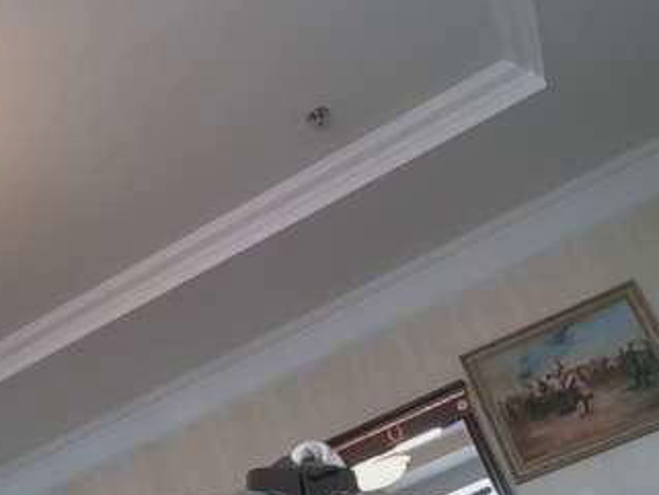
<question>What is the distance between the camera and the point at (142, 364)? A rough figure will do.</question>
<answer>3.7 m</answer>
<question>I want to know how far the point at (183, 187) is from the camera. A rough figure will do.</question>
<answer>2.8 m</answer>
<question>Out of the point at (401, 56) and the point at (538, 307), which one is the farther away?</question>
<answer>the point at (538, 307)</answer>
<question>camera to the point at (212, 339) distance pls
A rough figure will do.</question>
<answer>3.8 m</answer>
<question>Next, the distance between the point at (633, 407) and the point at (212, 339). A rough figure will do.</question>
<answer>1.9 m</answer>
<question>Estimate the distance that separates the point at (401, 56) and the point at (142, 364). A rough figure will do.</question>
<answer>1.9 m</answer>
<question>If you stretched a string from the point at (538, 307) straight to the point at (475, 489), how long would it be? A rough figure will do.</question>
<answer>0.9 m</answer>
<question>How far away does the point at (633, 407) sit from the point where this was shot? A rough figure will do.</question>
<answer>3.4 m</answer>
